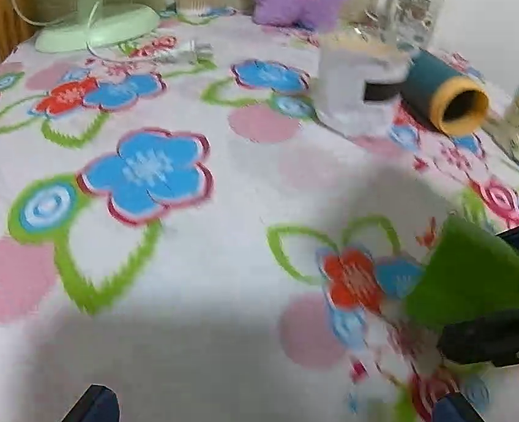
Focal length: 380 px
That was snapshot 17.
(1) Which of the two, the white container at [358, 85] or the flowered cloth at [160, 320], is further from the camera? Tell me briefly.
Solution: The more distant is the white container.
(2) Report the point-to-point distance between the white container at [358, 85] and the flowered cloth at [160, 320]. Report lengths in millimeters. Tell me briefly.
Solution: Close to 198 mm.
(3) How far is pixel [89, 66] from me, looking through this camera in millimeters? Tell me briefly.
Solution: 352 mm.
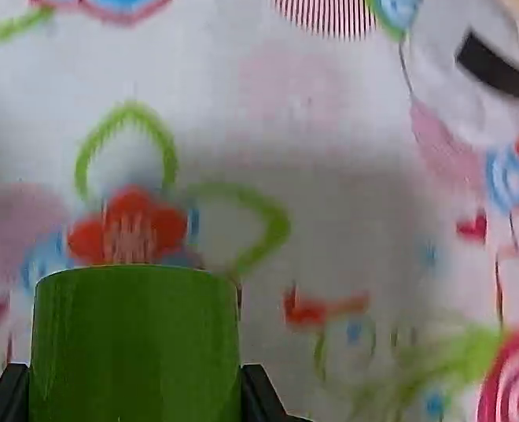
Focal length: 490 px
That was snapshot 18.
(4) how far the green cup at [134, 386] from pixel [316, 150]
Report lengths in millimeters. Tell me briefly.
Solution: Estimated: 117 mm.
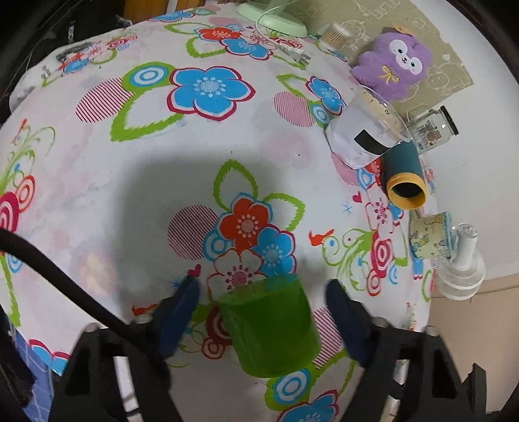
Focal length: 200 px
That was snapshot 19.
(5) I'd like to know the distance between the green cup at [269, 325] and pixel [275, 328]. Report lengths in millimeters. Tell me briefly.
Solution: About 3 mm.
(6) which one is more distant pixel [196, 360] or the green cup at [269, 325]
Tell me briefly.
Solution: Pixel [196, 360] is further away.
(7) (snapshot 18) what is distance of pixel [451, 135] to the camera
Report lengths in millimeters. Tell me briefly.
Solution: 198 mm.
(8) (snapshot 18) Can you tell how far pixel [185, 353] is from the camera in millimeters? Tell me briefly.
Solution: 93 mm or so.
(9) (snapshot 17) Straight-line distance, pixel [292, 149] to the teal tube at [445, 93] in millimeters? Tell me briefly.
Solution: ~148 mm
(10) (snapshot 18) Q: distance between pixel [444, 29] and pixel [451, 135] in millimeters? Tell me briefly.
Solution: Around 49 mm.
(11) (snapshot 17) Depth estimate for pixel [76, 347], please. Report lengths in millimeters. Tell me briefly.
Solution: Estimated at 141 mm.
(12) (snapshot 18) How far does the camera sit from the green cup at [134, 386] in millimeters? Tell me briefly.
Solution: It's 86 mm away.
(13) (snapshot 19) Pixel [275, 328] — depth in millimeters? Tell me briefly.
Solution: About 84 mm.
